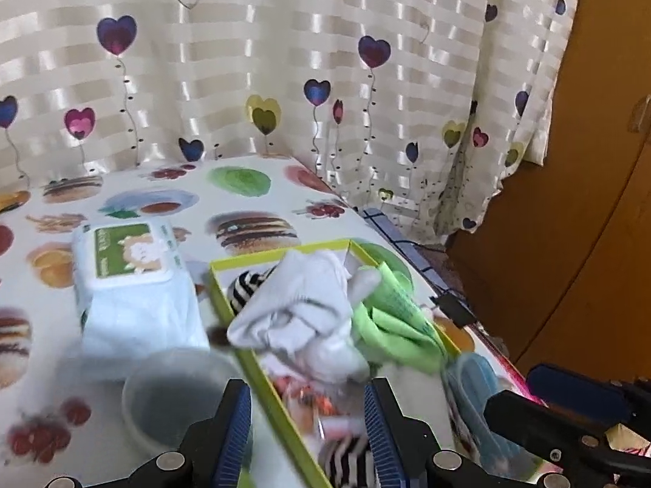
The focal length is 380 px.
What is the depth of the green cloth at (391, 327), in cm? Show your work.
Actual span ~ 5.0 cm
Edge pixels: (358, 348), (421, 310)
Span in the image = sqrt((421 - 358)**2 + (348 - 310)**2) = 74 px
Distance from the camera = focal length * actual span / span in the image = 380 * 5.0 / 74 = 25.7 cm
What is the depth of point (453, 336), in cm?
34.9
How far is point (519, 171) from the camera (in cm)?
83.9
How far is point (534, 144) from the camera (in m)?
0.769
